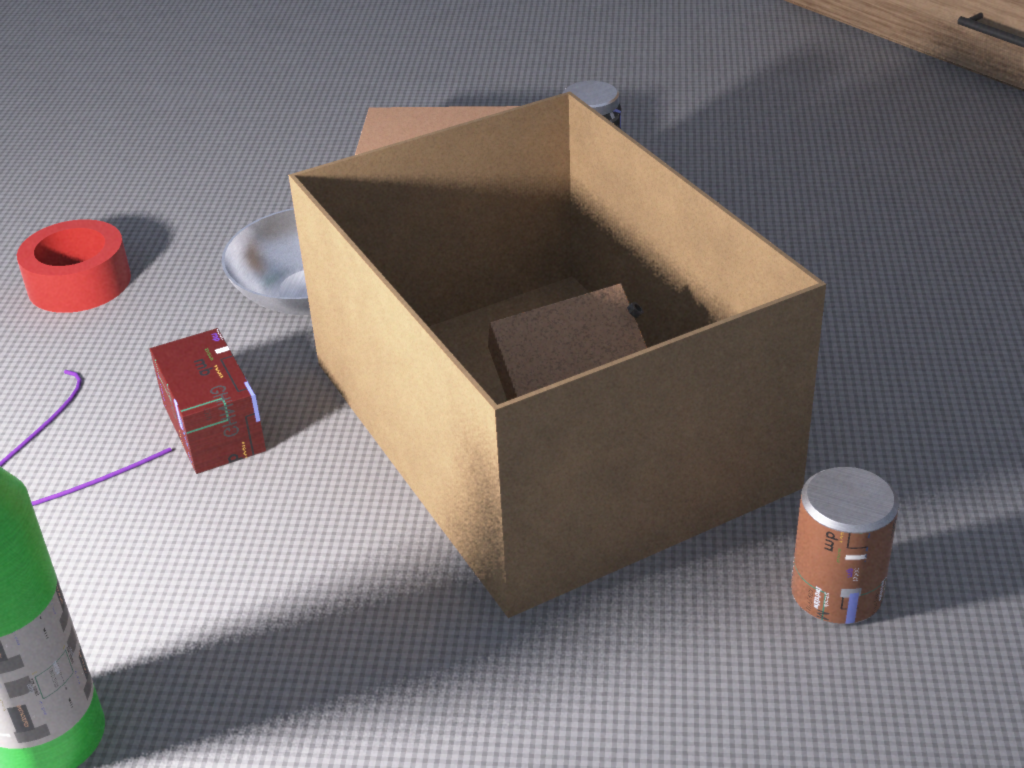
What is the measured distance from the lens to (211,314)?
152.7 centimetres

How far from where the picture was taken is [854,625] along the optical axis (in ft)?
3.763

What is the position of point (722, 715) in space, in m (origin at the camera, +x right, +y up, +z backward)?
(0.159, -0.251, -1.082)

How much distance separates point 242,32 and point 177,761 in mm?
1299

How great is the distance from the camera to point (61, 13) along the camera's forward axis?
2.169 m

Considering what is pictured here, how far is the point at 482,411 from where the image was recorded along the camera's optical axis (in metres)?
1.057

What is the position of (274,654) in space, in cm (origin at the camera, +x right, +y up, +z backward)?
(-19.1, -21.7, -114.9)

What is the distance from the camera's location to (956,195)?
1.651 metres

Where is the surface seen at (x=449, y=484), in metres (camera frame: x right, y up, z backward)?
(-0.052, -0.084, -1.190)

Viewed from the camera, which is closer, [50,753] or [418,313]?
[50,753]

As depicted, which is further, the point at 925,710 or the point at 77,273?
the point at 77,273

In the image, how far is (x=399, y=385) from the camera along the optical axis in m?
1.223

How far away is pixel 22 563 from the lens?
0.953 metres

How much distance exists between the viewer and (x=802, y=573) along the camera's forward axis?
1138 mm

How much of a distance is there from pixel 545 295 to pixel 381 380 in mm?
311

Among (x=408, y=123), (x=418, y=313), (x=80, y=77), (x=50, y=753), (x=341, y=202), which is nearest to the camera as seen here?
(x=50, y=753)

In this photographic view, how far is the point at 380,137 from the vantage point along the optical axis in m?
1.667

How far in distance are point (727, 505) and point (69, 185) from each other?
0.963 m

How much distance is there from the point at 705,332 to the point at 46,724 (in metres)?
0.566

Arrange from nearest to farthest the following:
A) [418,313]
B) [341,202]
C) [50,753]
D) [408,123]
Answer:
[50,753]
[341,202]
[418,313]
[408,123]

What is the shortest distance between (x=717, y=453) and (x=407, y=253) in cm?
40.7

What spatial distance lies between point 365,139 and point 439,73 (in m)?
0.330
